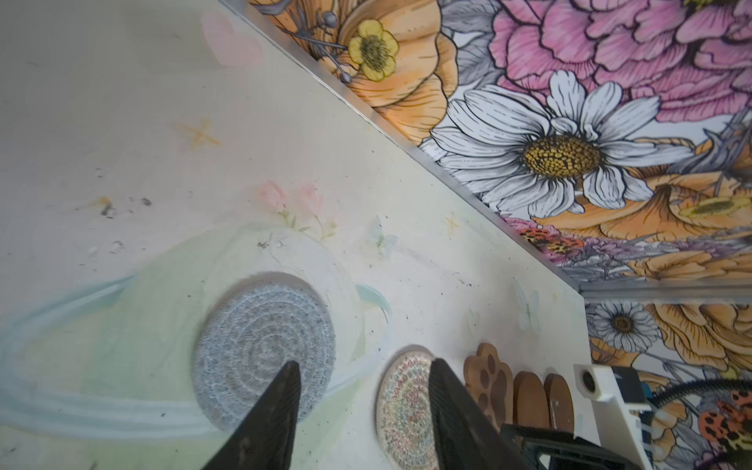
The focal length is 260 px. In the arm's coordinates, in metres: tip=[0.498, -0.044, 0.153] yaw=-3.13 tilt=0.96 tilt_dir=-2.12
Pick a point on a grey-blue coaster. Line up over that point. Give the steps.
Grey-blue coaster: pixel (270, 327)
Going straight down, the gripper lands at: (252, 345)
Offset right in the picture ≈ 0.012 m
Offset up in the picture ≈ 0.012 m
Picture right, in the arm's axes = (cos(yaw), sin(yaw)) = (cos(-3.13), sin(-3.13)) = (-1.000, -0.012)
Picture up, in the arm's axes = (-sin(yaw), cos(yaw)) = (0.012, -1.000)
Move = offset right × picture right + offset up × picture up = 0.012 × (-1.000, -0.012) + 0.012 × (0.012, -1.000) = (-0.012, -0.012) m
Target = tip + move = (0.498, -0.044) + (-0.012, -0.012) = (0.486, -0.056) m
Length of the move = √((-0.012)² + (-0.012)²) = 0.017 m
Already lined up (within 0.02 m)? 0.017 < 0.02, so yes
